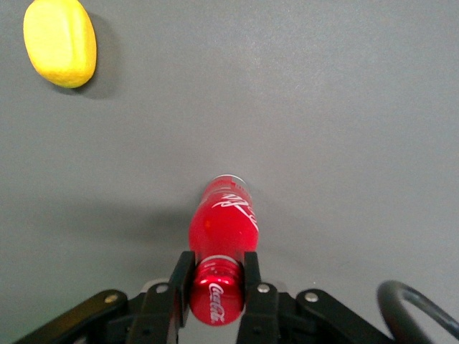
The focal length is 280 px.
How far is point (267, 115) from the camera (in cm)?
29.3
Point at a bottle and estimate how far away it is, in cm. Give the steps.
Position in the image: (224, 228)
Endpoints: (191, 250), (254, 250)
Span in the image = 254 - 191 = 63 px
Actual span: about 4.0 cm
Distance from the camera = focal length * actual span / span in the image = 280 * 4.0 / 63 = 17.8 cm
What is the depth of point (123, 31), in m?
0.27
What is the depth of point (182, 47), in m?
0.28
